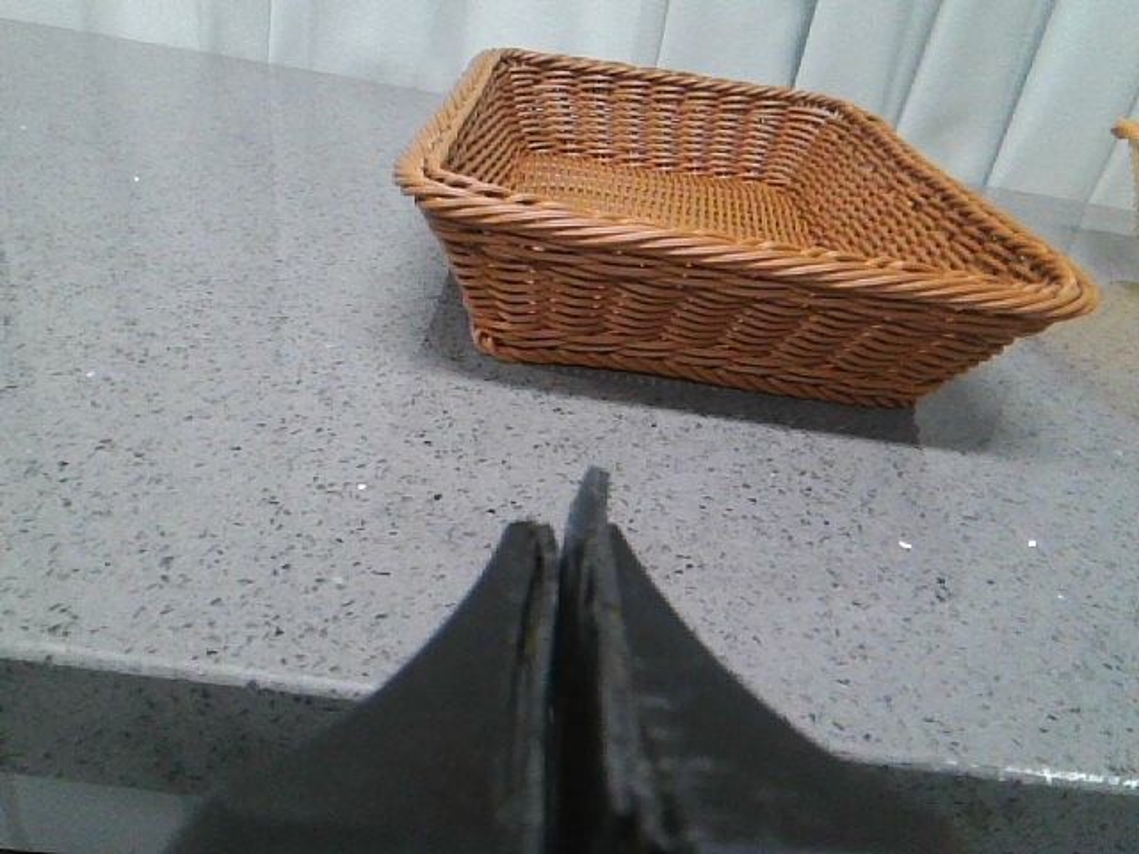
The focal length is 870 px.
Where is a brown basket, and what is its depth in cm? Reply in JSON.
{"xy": [712, 301], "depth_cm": 28.8}
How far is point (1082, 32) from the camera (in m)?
0.71
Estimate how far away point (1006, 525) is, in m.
0.28
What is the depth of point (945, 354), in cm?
30.5
